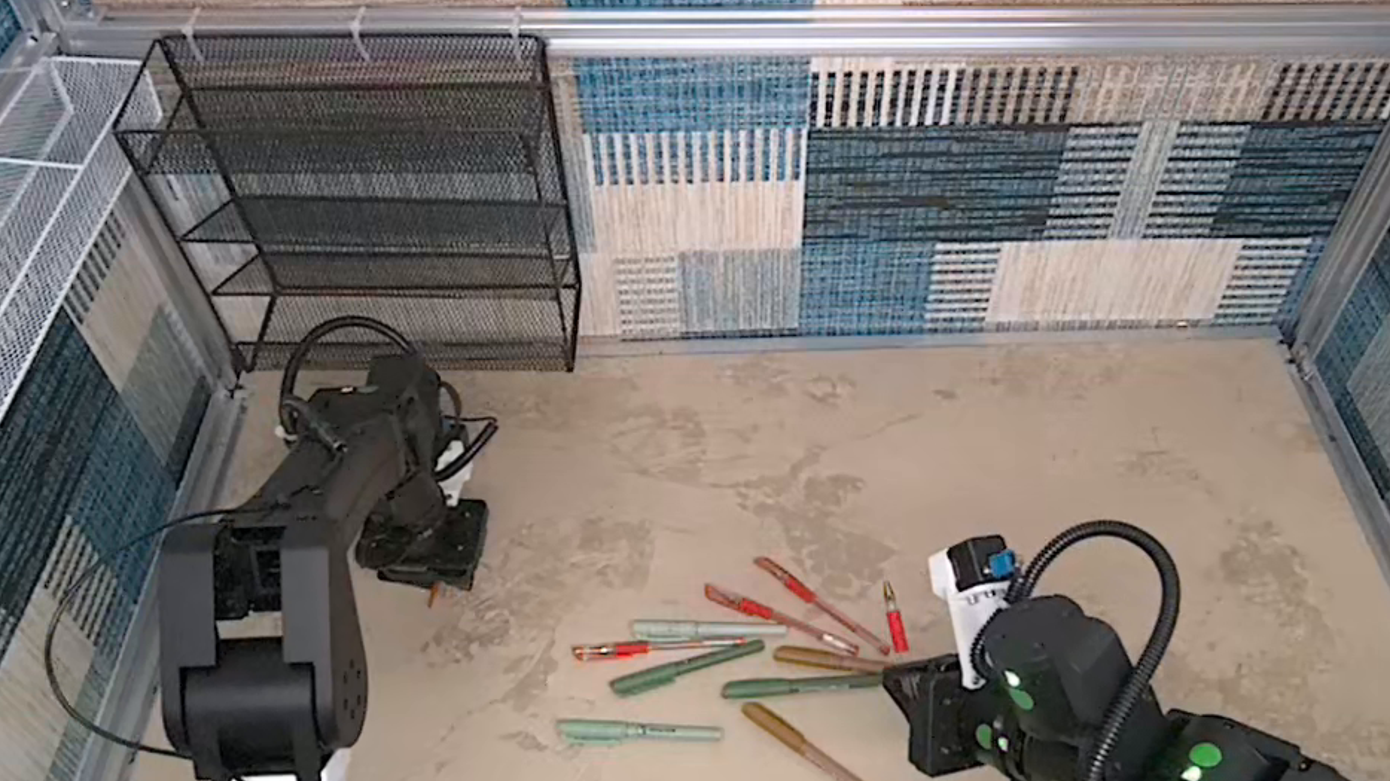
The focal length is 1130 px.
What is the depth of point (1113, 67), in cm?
102.5
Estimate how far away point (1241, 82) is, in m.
1.03
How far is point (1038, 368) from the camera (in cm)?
120.4
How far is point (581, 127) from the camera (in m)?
1.06
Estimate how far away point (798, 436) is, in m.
1.16
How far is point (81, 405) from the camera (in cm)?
100.3
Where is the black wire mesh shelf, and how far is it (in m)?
(341, 200), 1.111 m
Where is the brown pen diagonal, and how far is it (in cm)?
(801, 744), 92.8 cm
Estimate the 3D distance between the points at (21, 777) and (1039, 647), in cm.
80.9
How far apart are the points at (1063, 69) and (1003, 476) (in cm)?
38.5
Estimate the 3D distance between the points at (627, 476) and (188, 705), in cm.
57.4
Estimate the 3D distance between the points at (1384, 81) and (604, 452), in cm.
80.7
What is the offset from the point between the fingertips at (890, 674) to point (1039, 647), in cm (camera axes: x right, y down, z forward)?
4.9, -5.5, -20.8
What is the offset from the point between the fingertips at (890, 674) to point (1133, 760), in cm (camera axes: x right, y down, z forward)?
10.2, 0.8, -20.0
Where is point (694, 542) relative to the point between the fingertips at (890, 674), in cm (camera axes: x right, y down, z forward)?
-14.8, -7.4, 26.3
